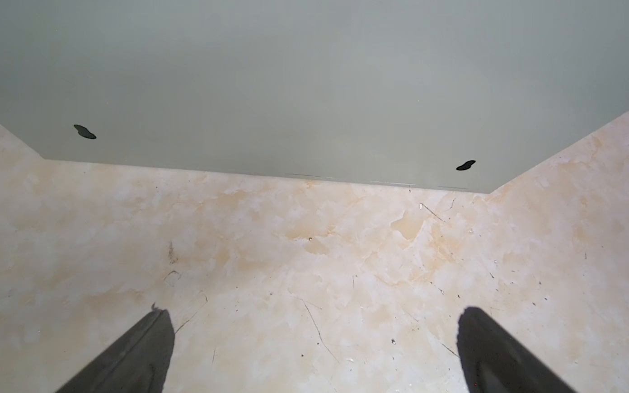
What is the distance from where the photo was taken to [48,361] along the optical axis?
0.276 meters

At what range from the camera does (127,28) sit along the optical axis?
0.169m

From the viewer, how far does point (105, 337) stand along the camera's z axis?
288mm

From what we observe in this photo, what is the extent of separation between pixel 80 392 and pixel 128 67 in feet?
0.638

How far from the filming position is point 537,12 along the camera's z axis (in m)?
0.157

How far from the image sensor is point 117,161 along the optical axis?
325 mm

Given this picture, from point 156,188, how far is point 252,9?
24.4cm

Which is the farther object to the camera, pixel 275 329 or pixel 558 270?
pixel 558 270

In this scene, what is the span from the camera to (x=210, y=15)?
0.160 meters

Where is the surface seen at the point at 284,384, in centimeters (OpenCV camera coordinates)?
(-2.7, 15.6, 29.8)

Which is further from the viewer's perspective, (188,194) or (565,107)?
(188,194)

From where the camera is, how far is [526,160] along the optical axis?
1.027 feet

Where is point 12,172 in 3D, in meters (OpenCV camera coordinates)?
(-0.320, -0.025, 0.317)

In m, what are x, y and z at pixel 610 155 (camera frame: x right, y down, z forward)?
(0.443, -0.060, 0.454)

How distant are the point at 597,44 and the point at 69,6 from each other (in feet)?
1.016

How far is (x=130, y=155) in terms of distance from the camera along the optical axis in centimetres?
31.3

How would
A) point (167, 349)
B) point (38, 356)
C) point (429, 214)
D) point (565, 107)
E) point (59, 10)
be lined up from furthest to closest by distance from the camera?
point (429, 214) > point (38, 356) > point (565, 107) > point (59, 10) > point (167, 349)

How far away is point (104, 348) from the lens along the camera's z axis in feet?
0.934

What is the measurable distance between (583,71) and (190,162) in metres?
0.344

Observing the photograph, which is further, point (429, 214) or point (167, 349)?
point (429, 214)

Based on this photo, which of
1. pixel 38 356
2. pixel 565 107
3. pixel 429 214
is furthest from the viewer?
pixel 429 214

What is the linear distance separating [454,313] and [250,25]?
329 millimetres

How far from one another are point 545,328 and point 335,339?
9.16 inches
